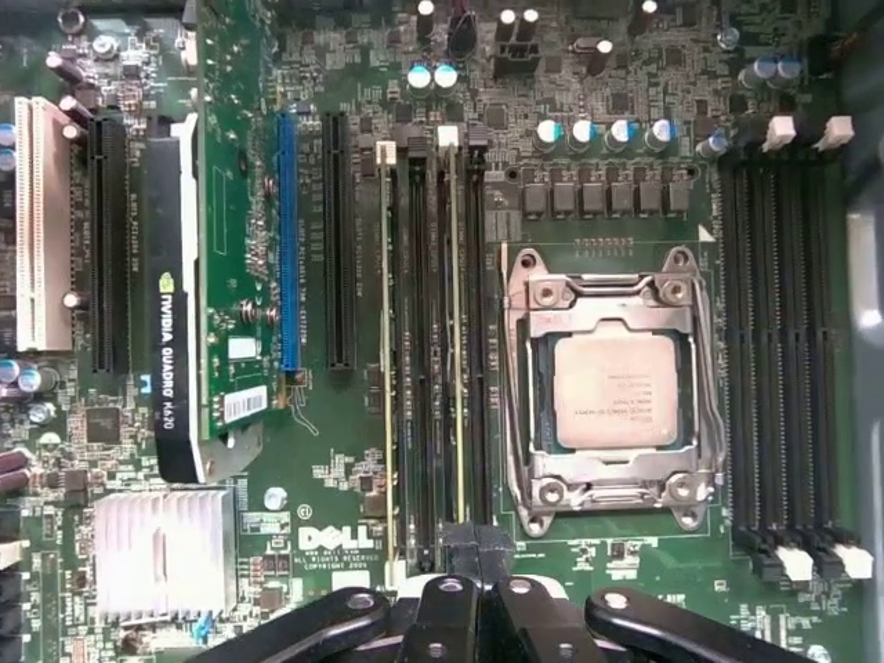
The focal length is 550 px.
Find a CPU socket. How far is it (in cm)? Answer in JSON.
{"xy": [615, 427], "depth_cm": 19.3}
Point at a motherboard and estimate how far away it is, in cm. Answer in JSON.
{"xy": [504, 270], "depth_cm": 19.5}
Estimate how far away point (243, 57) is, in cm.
15.5
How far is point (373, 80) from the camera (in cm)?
20.2
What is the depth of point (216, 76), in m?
0.135
